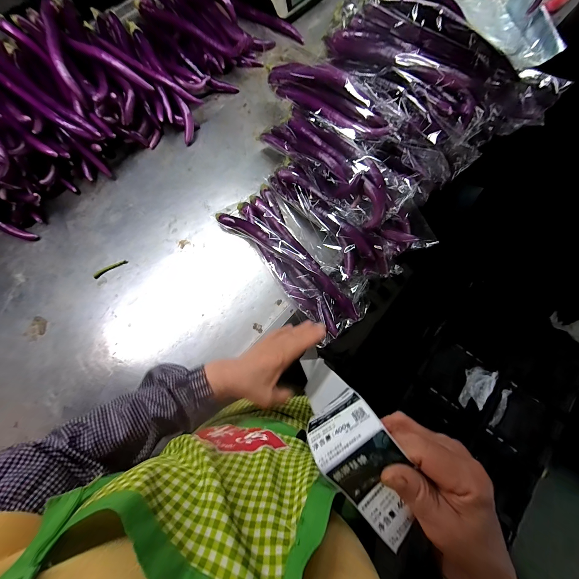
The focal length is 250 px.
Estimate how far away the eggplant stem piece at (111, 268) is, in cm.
58.8
